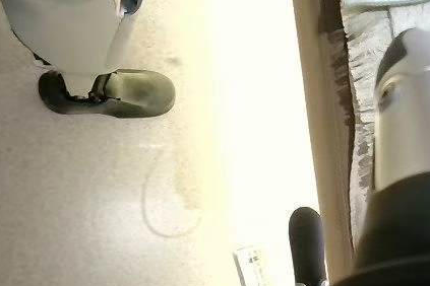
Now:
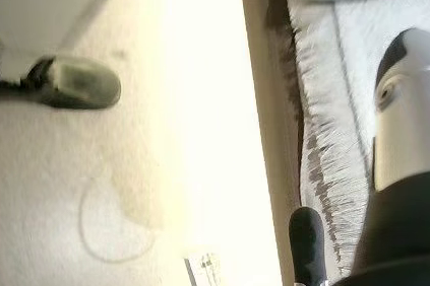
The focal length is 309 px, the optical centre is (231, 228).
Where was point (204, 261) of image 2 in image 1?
[251, 256]
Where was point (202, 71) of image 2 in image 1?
[252, 72]
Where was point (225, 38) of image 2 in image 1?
[275, 37]
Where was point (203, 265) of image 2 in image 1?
[250, 260]
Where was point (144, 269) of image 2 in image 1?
[196, 263]
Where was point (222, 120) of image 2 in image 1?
[270, 120]
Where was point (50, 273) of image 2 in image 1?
[115, 265]
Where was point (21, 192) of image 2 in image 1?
[91, 194]
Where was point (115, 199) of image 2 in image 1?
[170, 199]
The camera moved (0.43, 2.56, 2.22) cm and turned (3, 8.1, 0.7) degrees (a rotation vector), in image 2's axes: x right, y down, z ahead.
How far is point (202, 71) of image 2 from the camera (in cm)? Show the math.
Match in image 1: (252, 72)
Lens distortion: small
Without the rotation = (252, 72) rotated by (-3, -8.1, -0.7) degrees = (206, 92)
Parallax in y = 92 - 71 = 21 px
Pixels from centre = 92 - 228 = -136 px
Depth = (focal length · move down - pixels from centre · move ahead) / parallax = (309 · 2.56 - (-136) · 2.22) / 21 = (791.04 - (-301.92)) / 21 = 1092.96 / 21 = 52.0 cm
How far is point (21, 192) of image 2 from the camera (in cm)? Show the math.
Match in image 1: (91, 194)
Lens distortion: small
Without the rotation = (91, 194) rotated by (-3, -8.1, -0.7) degrees = (35, 210)
Parallax in y = 210 - 192 = 18 px
Pixels from centre = 210 - 228 = -18 px
Depth = (focal length · move down - pixels from centre · move ahead) / parallax = (309 · 2.56 - (-18) · 2.22) / 18 = (791.04 - (-39.96)) / 18 = 831 / 18 = 46.2 cm
